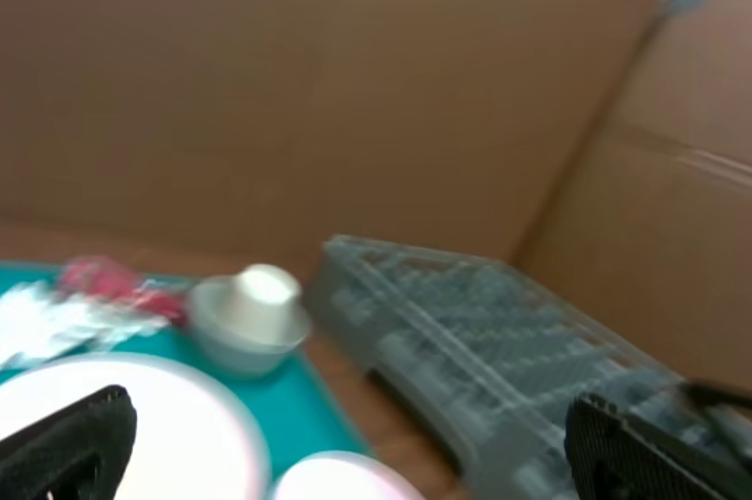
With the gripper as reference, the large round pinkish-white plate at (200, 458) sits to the left.
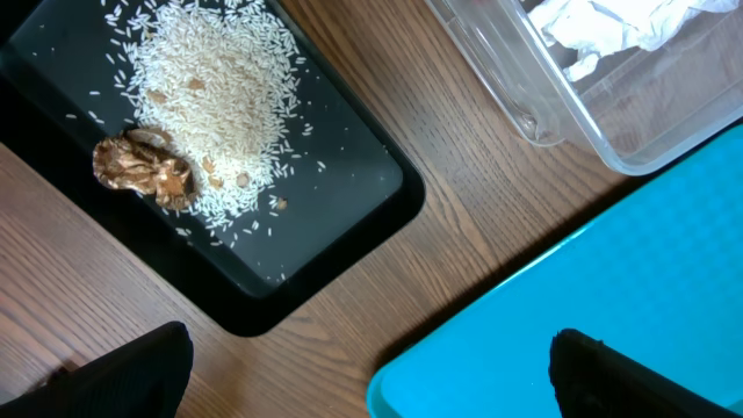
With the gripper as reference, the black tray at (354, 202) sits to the left.
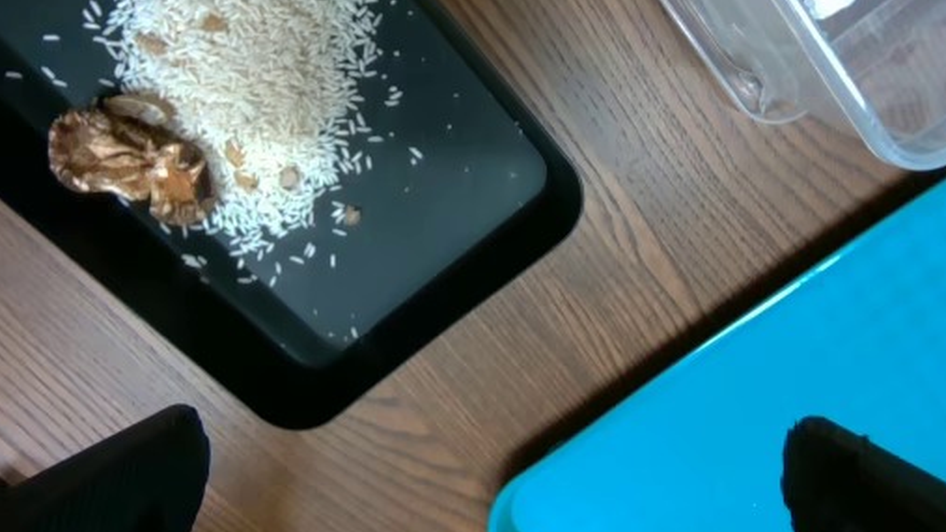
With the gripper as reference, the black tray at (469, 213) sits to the left.
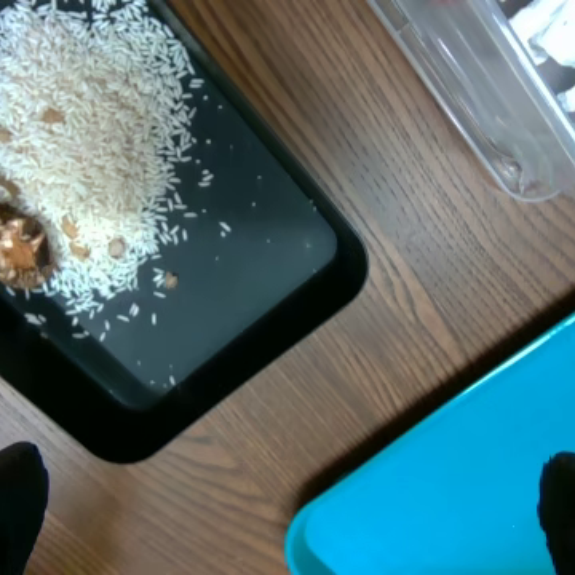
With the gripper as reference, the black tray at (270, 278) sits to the left.
